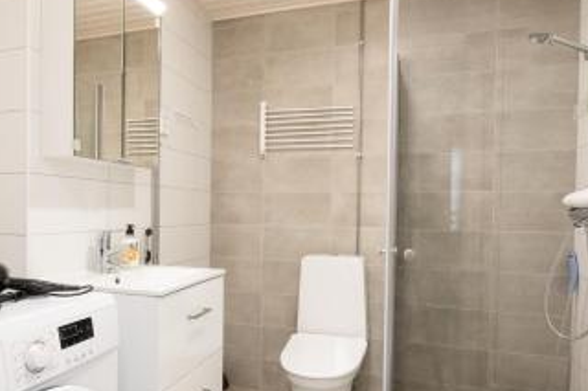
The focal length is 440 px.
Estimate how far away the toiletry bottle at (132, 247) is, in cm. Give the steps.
Endpoints: (131, 223), (131, 266)
Physical size ≈ 18.1 cm
Apparent size = 266 - 223 = 43 px
Distance = focal length · physical size / apparent size = 440 · 18.1 / 43 = 185.2 cm
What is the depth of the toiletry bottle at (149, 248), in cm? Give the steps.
Endpoints: (148, 227), (147, 264)
Physical size ≈ 17.5 cm
Apparent size = √((148 - 147)² + (264 - 227)²) = 37 px
Distance = focal length · physical size / apparent size = 440 · 17.5 / 37 = 208.1 cm
